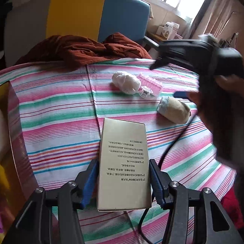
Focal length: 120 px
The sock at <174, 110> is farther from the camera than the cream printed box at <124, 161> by 11.0 cm.
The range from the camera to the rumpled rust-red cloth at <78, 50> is 24.0 cm.
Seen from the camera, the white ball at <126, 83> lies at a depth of 23.2 cm.
